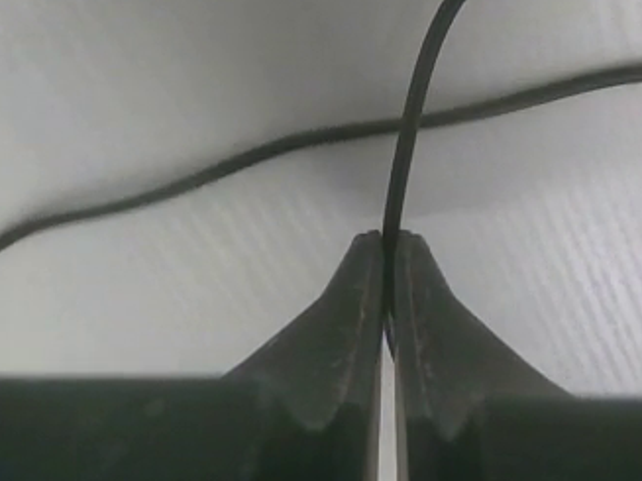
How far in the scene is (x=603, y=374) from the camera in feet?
0.579

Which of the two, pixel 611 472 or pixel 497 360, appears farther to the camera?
pixel 497 360

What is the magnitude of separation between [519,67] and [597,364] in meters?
0.077

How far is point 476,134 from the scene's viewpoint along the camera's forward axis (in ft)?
0.480

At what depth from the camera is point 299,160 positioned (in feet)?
0.514

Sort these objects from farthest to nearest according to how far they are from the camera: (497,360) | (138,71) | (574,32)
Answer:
1. (138,71)
2. (574,32)
3. (497,360)

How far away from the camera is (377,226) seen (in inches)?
6.42

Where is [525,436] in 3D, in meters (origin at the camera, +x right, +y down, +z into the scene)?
(0.009, 0.008, 0.033)

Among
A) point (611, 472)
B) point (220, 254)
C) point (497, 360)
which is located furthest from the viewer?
point (220, 254)

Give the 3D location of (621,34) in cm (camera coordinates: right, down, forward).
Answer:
(5.4, -3.7, 13.0)

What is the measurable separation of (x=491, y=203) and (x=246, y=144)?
0.051 metres

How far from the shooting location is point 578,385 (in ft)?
0.591

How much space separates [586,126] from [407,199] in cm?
3.9

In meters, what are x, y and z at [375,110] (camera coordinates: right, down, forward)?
(0.011, -0.025, 0.147)

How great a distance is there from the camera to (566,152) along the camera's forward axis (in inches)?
5.71

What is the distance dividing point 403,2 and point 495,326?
0.078 metres

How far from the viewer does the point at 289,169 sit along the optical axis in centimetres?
15.9

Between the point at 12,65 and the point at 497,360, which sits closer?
the point at 497,360

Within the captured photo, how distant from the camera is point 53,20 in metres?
0.148

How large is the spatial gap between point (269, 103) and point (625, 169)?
0.233ft

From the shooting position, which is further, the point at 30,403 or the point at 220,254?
the point at 220,254

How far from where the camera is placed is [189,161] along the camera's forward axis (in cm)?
16.2
